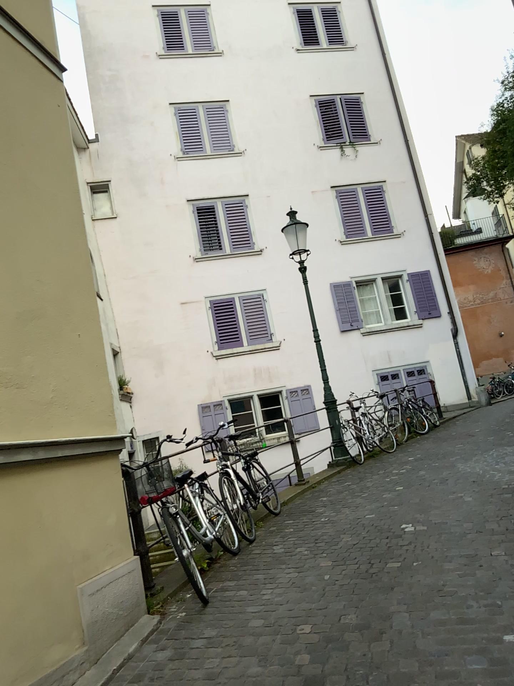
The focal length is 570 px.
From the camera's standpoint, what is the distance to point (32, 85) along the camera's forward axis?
157 inches

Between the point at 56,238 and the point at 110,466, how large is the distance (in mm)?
1582

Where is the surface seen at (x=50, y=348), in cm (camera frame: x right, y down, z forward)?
(-127, 4, 350)

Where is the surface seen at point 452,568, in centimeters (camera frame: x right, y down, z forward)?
(128, 149, 375)

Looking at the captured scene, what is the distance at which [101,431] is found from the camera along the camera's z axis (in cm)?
389

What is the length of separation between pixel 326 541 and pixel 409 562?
103cm

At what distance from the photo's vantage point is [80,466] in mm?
3559

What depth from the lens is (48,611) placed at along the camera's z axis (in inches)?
116

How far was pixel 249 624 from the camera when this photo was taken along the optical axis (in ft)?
11.3

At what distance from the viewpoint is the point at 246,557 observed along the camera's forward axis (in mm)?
4809

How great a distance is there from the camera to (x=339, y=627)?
10.5 ft

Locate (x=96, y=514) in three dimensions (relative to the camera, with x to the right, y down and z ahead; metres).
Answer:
(-1.01, 1.08, 3.58)

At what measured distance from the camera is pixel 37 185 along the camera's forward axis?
12.5 feet

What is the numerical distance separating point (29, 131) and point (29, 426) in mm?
2024

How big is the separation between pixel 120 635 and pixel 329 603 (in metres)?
1.28

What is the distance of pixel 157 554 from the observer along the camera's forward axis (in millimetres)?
4656
